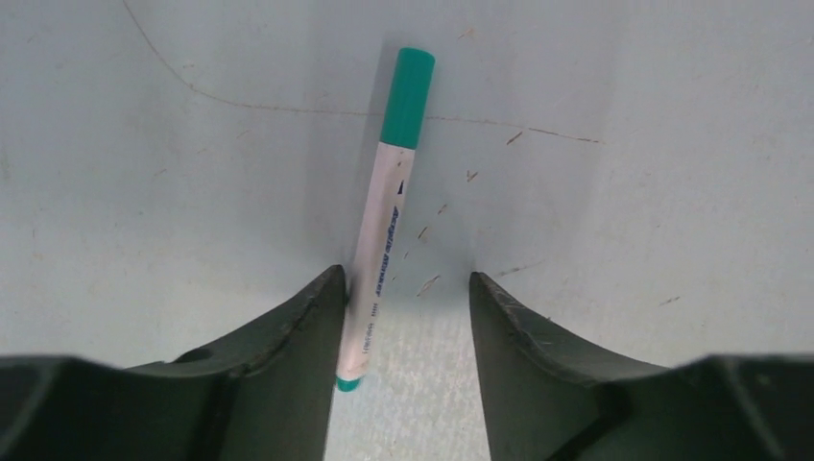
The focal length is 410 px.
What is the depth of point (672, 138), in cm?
13.8
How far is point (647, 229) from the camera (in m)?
0.145
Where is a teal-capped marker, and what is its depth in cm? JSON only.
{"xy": [417, 61], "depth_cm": 12.9}
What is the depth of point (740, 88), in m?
0.133
